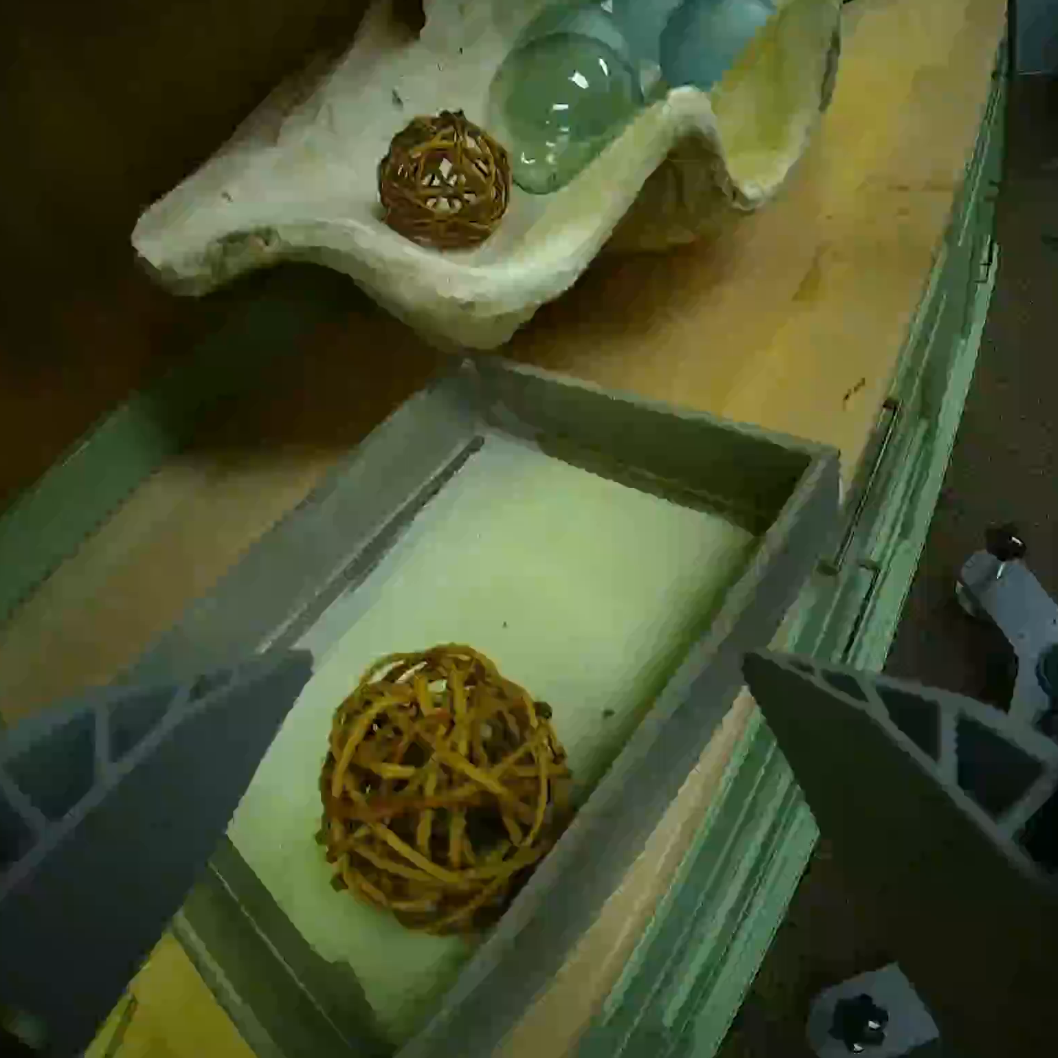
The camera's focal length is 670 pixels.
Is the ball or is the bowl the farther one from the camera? The bowl
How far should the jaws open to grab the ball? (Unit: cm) Around 7cm
